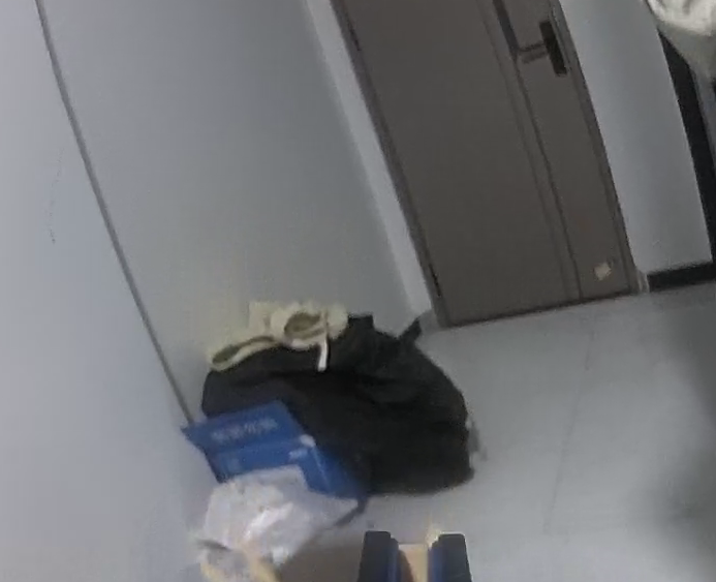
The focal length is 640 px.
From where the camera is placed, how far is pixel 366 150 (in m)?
2.587

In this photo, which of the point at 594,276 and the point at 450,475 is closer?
the point at 450,475

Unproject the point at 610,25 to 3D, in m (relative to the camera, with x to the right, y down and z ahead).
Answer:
(0.889, -1.008, 2.074)

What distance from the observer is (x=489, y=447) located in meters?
1.571

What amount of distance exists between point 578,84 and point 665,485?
1.600 m

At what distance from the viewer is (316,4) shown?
8.096 feet

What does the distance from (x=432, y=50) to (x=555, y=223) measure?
845 millimetres

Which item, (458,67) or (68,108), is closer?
(68,108)

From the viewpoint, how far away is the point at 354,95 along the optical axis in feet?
8.336

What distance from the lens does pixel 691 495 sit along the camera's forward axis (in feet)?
3.509

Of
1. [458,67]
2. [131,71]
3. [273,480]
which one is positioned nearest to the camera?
[273,480]

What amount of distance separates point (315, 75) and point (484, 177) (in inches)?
30.45

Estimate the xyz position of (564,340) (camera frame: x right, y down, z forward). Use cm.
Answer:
(71.6, 16.3, 213.1)

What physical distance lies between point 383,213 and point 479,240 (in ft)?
1.346

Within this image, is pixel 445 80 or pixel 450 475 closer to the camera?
pixel 450 475

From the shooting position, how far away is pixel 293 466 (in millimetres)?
1364

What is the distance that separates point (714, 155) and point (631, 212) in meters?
1.595

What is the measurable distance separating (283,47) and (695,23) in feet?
6.943

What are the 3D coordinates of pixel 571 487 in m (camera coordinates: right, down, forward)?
(0.456, 0.413, 1.259)

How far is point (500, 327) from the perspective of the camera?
8.217 feet

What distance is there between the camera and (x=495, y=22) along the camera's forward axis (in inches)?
88.95

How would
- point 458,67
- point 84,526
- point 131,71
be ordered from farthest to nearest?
point 458,67 > point 131,71 > point 84,526

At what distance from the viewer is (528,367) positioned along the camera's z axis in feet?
6.598
